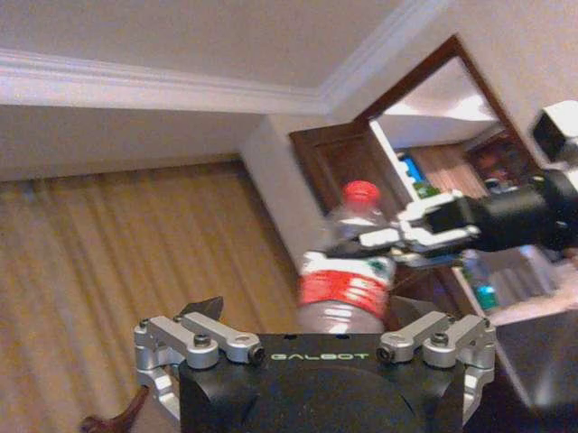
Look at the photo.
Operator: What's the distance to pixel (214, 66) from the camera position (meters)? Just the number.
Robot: 2.01
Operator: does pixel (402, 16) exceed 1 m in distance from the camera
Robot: yes
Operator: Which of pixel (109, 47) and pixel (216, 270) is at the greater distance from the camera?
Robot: pixel (216, 270)
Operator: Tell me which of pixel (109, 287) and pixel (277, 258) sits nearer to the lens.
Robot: pixel (109, 287)
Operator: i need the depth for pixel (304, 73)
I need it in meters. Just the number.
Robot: 2.43
